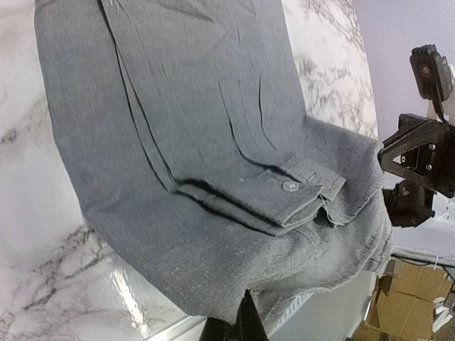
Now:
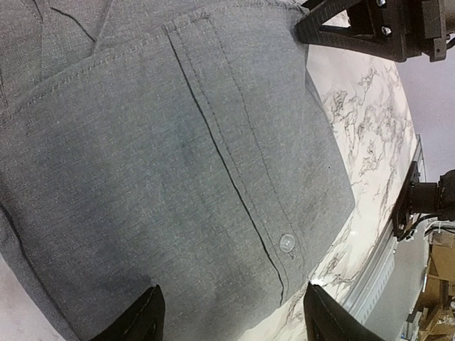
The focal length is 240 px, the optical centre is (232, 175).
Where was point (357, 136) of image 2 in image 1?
[319, 102]
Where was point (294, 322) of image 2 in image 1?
hidden
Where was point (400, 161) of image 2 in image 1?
hidden
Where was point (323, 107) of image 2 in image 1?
[292, 60]
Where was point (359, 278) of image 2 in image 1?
hidden
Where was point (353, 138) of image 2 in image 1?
[315, 101]
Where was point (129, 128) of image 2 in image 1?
out of view
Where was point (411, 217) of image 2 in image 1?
hidden
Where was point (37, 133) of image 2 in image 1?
out of view
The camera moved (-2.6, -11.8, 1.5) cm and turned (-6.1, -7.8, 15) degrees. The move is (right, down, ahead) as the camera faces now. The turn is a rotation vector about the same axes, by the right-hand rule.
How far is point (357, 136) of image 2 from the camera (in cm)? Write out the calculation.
In image 1: (319, 102)
Lens distortion: too large to triangulate
Depth by eye ≈ 26.3 cm
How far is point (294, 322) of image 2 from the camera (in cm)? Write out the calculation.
In image 1: hidden, so can't triangulate
Depth by eye ≈ 19.9 cm
